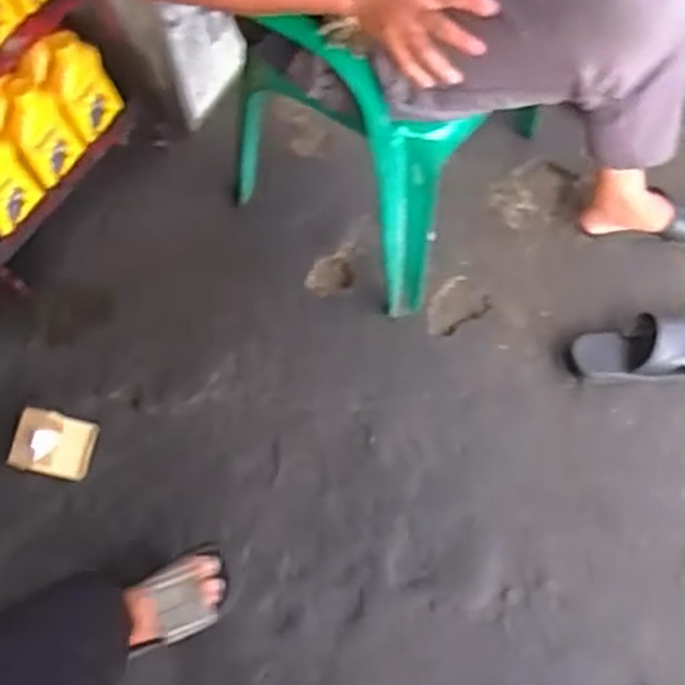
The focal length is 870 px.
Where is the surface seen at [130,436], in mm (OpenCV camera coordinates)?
(-363, 162, 1486)

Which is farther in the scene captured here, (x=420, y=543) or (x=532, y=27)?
(x=420, y=543)

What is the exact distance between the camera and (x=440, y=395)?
4.837 feet

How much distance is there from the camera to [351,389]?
148.3 cm

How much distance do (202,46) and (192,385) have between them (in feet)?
2.102

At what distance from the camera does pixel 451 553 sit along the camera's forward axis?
4.497ft

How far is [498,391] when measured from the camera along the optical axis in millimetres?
1476

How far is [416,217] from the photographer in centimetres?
131.6

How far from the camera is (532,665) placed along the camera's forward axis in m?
1.311

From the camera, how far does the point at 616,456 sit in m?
1.407

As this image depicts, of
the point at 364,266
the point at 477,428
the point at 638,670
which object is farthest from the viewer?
the point at 364,266

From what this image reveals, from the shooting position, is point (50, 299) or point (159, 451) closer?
point (159, 451)

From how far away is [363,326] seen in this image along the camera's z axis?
60.68 inches

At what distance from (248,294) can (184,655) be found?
0.619m

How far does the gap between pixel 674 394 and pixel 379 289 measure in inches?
21.29

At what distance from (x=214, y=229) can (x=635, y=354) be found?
0.786 metres

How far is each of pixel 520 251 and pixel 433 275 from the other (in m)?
0.171

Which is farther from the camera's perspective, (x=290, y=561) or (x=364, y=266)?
(x=364, y=266)

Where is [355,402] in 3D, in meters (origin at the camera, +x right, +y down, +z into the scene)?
(0.022, 0.103, 1.477)

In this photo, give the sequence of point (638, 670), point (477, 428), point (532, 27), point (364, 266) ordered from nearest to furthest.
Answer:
point (532, 27) → point (638, 670) → point (477, 428) → point (364, 266)

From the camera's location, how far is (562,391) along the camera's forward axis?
1472mm

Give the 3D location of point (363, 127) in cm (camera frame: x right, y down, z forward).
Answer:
(2.8, -28.9, 117.7)

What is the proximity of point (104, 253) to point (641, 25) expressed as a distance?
44.14 inches
